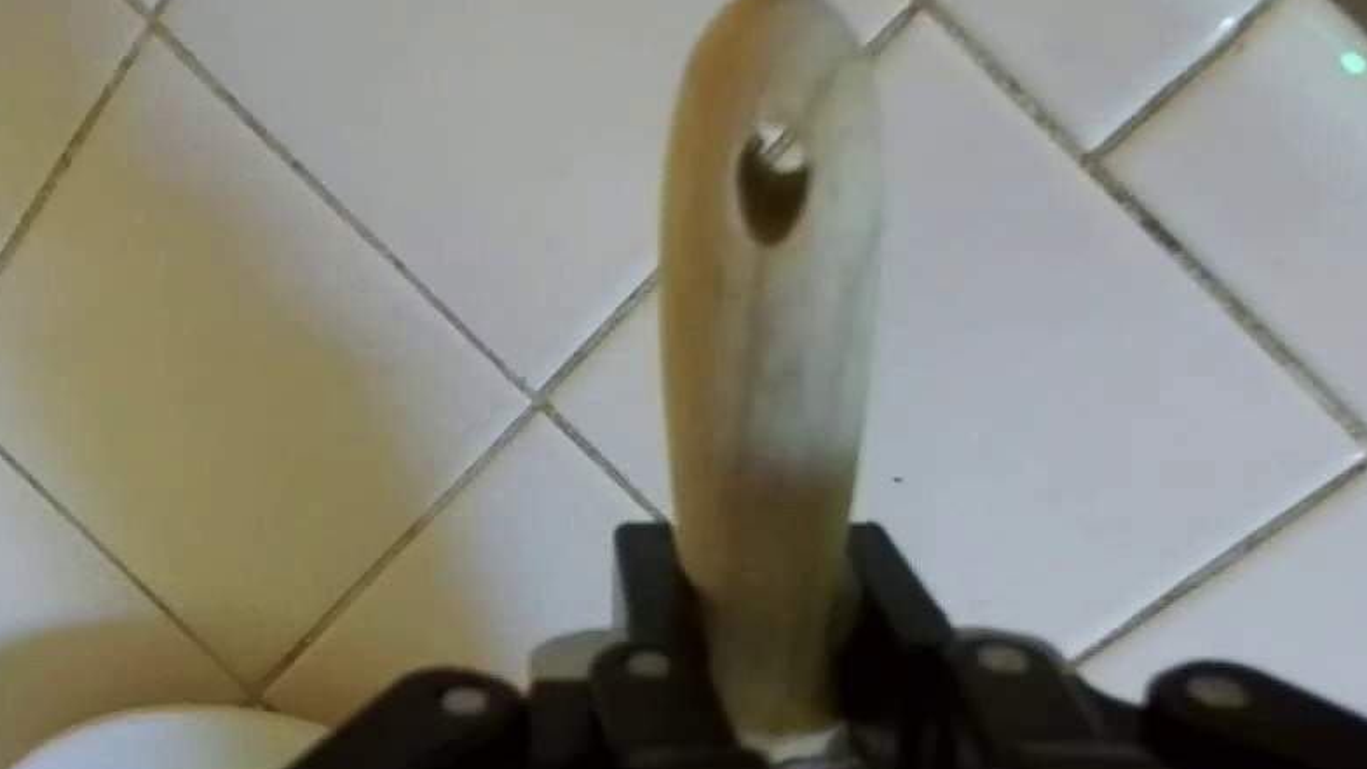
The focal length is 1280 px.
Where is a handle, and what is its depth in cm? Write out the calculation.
Pixel: (769, 234)
Endpoints: (663, 366), (867, 376)
Span in the image = √((867 − 663)² + (376 − 366)²) = 204 px
Physical span ≈ 2.4 cm
Depth = focal length × physical span ÷ span in the image = 1280 × 2.4 ÷ 204 = 15.1 cm
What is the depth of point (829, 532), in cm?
15.2
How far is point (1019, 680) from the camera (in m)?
0.124
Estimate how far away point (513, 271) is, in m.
0.261
